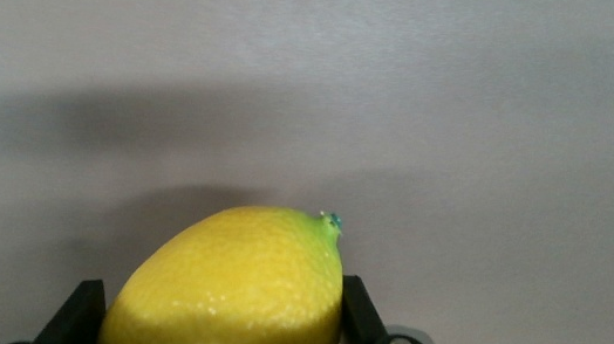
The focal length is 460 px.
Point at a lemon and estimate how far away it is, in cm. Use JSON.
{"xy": [226, 318], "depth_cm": 11.7}
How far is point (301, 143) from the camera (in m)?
0.22
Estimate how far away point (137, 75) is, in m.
0.21
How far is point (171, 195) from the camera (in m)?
0.22
